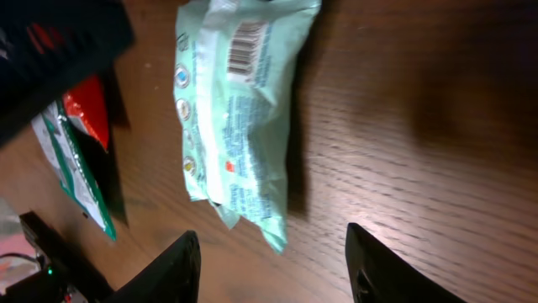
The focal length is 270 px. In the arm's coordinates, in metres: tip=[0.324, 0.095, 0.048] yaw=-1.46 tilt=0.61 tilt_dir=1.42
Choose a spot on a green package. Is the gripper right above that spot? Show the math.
Green package: pixel (239, 37)
Spot straight below the gripper: (331, 190)
Offset right in the picture: about -0.036 m
Offset up in the picture: about 0.074 m
Picture right, in the arm's axes = (cos(yaw), sin(yaw)) = (cos(-1.46), sin(-1.46)) = (0.111, -0.994)
Picture up, in the arm's axes = (-sin(yaw), cos(yaw)) = (0.994, 0.111)
Move = offset right * picture right + offset up * picture up = -0.036 * (0.111, -0.994) + 0.074 * (0.994, 0.111) = (0.070, 0.044) m
Goal = tip + move = (0.324, 0.095) + (0.070, 0.044) = (0.394, 0.139) m
Distance to move = sqrt(0.070^2 + 0.044^2) = 0.083 m
Lined up (within 0.02 m)? 0.083 >= 0.02, so no
